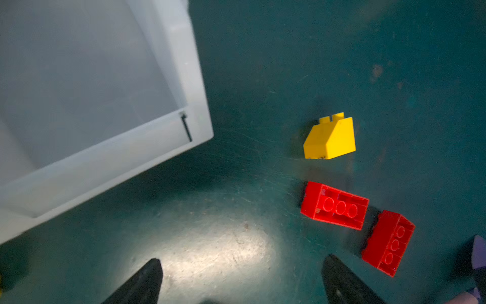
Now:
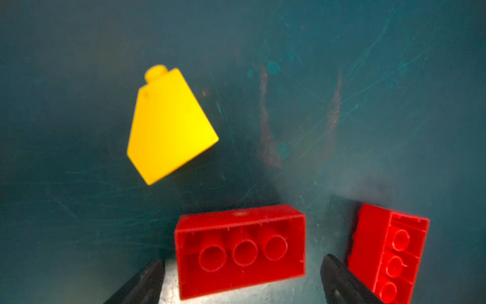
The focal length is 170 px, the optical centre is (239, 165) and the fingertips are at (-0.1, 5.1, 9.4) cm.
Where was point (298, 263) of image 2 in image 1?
[359, 222]
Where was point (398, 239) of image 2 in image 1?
[399, 231]
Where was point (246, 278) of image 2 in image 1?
[337, 220]
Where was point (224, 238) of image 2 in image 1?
[335, 197]
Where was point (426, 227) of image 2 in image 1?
[413, 229]
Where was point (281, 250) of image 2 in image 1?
[354, 213]
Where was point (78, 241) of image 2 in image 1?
[258, 176]
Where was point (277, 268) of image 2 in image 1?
[350, 221]
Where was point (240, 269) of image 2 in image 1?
[336, 215]
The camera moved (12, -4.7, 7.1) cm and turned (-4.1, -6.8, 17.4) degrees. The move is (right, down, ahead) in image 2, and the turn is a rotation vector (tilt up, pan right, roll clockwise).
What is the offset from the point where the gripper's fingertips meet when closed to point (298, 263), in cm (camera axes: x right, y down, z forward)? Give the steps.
Same point in image 1: (359, 222)
Lens distortion: small
With the camera's turn undone = (359, 222) rotated by (4.1, 6.8, -17.4) degrees = (401, 169)
Parallax in x = 401 − 298 = 103 px
Pixels from centre = 401 − 239 = 162 px
Depth = (focal length × move right − pixels from centre × move ahead) / parallax = (170 × 12 − 162 × 7.1) / 103 = (2040 − 1150.2) / 103 = 889.8 / 103 = 8.6 cm
Right of the camera ≈ 3.0 cm
Down from the camera ≈ 4.6 cm
Offset = (right, down, depth) − fingertips = (3.0, 4.6, 8.6) − (-0.1, 5.1, 9.4) = (3.1, -0.5, -0.8) cm
Between the fingers? maybe
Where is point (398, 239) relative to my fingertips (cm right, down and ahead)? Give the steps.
Same point in image 1: (399, 231)
Lens distortion: small
With the camera's turn undone = (399, 231) rotated by (4.1, 6.8, -17.4) degrees = (452, 166)
Parallax in y = 166 − 239 = -73 px
Pixels from centre = 166 − 165 = 1 px
Depth = (focal length × move down − pixels from centre × move ahead) / parallax = (170 × (-4.7) − 1 × 7.1) / (-73) = (-799 − 7.1) / (-73) = -806.1 / (-73) = 11.0 cm
Right of the camera ≈ 10.3 cm
Down from the camera ≈ 4.4 cm
Offset = (right, down, depth) − fingertips = (10.3, 4.4, 11.0) − (-0.1, 5.1, 9.4) = (10.4, -0.7, 1.6) cm
Between the fingers? no
